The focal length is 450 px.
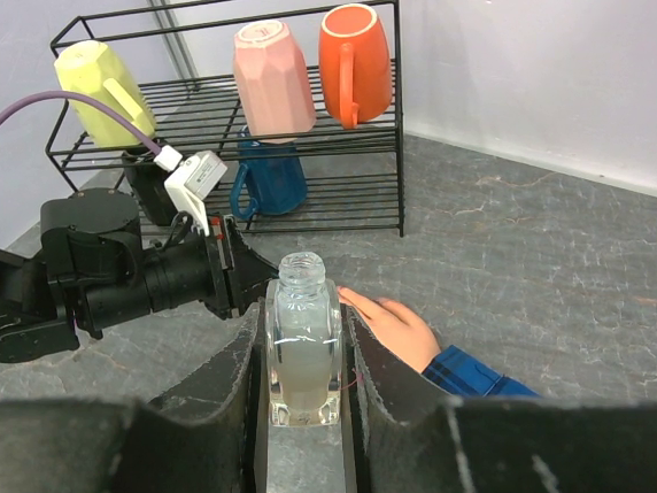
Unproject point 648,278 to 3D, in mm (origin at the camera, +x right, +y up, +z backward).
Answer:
(352, -35, -500)

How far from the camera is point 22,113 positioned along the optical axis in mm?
713

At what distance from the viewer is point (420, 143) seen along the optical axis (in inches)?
27.72

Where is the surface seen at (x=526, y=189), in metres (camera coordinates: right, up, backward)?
(0.265, 0.077, -0.610)

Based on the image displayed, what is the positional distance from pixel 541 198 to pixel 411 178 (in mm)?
173

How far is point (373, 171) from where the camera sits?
67.2cm

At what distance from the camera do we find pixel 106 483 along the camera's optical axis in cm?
2.9

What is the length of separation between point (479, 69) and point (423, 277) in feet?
0.988

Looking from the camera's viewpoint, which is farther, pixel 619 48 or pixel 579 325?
pixel 619 48

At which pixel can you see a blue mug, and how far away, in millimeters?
(272,178), 586 millimeters

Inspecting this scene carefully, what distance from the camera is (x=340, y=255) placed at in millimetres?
582

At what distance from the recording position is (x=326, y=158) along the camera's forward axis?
2.317ft

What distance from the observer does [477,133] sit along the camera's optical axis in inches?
26.87

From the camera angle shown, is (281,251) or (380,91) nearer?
(380,91)

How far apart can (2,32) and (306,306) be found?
2.616 feet

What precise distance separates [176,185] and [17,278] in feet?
0.467

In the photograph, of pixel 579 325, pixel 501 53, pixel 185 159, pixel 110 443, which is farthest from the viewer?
pixel 501 53

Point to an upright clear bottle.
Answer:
(306, 374)

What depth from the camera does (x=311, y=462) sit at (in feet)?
1.393
